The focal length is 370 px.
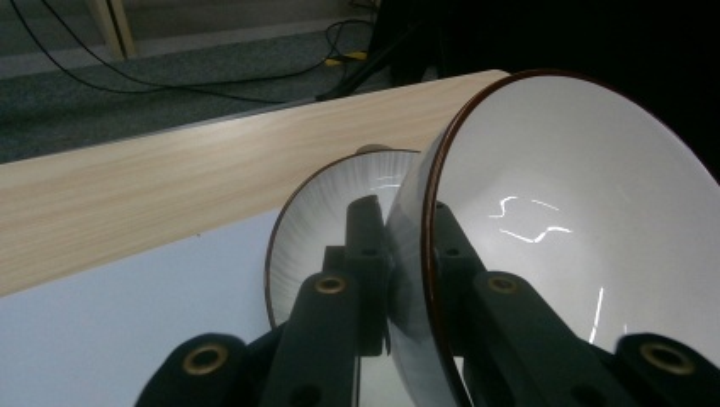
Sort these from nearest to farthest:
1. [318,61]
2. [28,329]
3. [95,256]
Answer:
[28,329] < [95,256] < [318,61]

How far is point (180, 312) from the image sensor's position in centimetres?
18.3

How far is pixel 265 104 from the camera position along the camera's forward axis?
1275mm

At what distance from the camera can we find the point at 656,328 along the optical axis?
4.72 inches

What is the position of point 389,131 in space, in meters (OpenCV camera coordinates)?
(0.026, -0.065, 0.329)

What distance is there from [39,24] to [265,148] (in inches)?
55.41

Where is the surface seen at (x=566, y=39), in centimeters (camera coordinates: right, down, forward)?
(45.8, -36.6, 81.4)

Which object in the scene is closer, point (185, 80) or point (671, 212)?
point (671, 212)

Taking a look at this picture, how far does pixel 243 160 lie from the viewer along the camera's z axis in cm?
27.3

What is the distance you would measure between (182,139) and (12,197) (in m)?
0.102

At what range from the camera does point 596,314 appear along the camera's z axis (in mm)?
130

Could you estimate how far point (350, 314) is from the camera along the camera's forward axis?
60 mm

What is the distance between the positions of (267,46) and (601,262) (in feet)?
5.031

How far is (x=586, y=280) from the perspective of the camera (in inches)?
5.26

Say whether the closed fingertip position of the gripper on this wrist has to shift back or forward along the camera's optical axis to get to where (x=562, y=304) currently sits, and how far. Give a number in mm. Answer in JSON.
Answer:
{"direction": "forward", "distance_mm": 21}

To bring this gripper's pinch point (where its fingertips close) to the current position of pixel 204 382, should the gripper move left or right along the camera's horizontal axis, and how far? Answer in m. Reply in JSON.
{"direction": "left", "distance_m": 0.031}

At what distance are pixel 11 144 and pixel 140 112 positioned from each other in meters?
0.319

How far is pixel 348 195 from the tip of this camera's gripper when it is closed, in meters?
0.119

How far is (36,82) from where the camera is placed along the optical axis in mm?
1094

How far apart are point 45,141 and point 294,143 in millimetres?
1082

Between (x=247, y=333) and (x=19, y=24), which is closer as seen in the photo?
(x=247, y=333)

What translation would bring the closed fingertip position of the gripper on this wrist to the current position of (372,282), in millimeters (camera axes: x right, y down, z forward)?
(-7, 8, -39)

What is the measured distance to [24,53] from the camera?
1.129 m

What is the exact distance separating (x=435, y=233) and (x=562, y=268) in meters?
0.084

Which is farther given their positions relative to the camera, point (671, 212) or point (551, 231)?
point (551, 231)

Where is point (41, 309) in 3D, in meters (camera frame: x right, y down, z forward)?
(-0.147, 0.049, 0.169)

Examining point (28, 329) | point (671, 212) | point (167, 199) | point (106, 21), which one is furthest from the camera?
point (106, 21)
